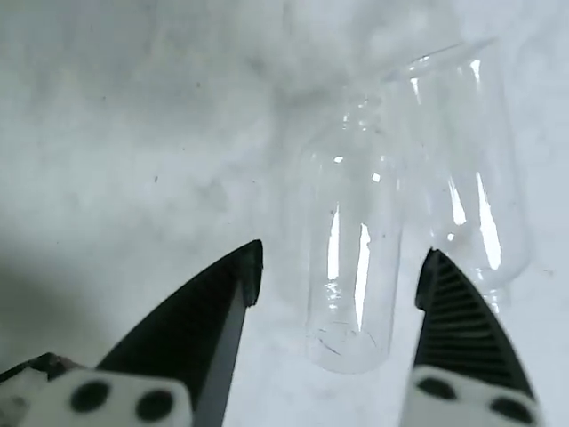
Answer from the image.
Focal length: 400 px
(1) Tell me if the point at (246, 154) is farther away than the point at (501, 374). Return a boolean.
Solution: True
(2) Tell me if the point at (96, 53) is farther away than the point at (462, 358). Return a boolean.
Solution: True
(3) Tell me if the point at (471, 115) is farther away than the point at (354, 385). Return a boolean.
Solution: False
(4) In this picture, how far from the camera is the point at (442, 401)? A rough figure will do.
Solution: 3 in.
